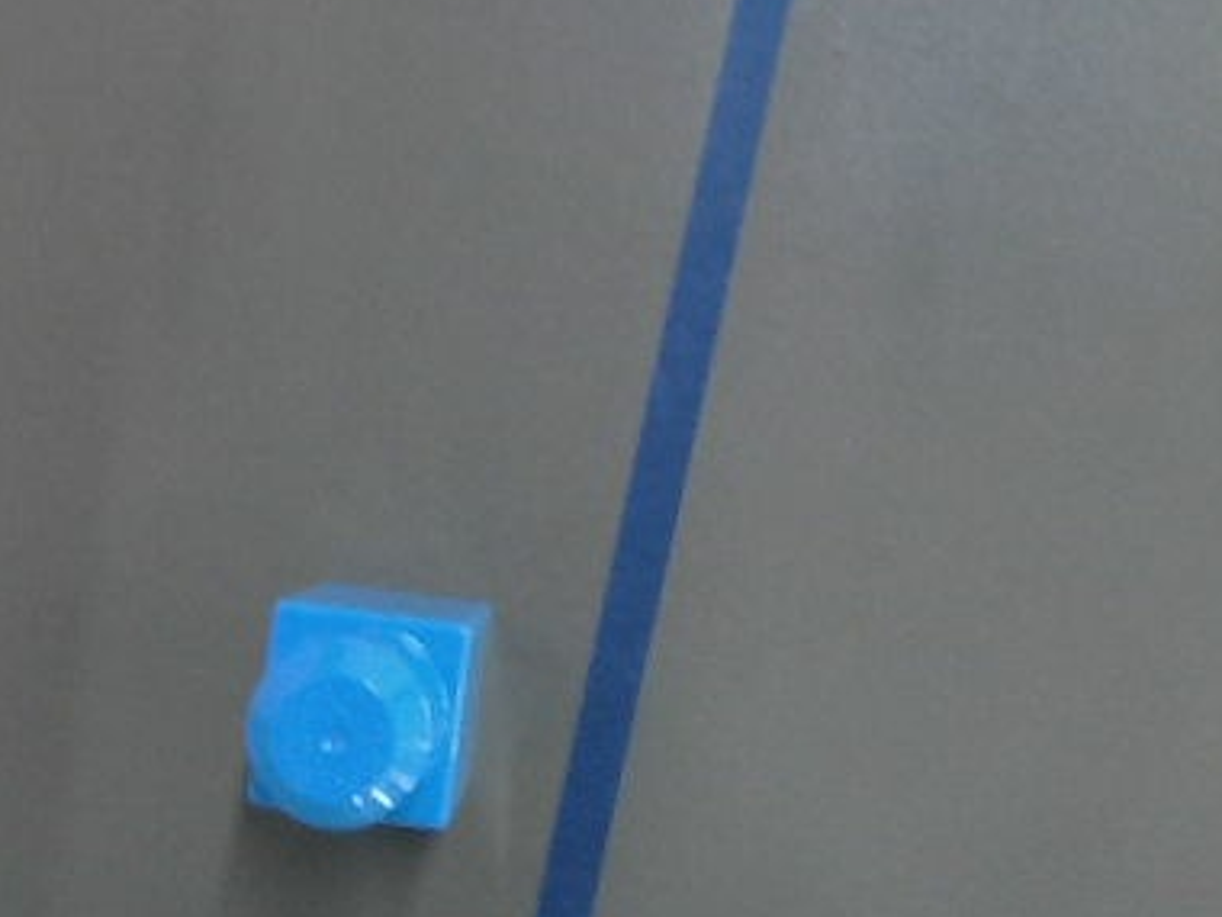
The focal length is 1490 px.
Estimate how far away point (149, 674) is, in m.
0.249
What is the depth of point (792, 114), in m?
0.257
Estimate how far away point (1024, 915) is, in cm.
24.4
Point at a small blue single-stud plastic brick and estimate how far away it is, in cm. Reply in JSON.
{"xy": [364, 715], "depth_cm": 22.2}
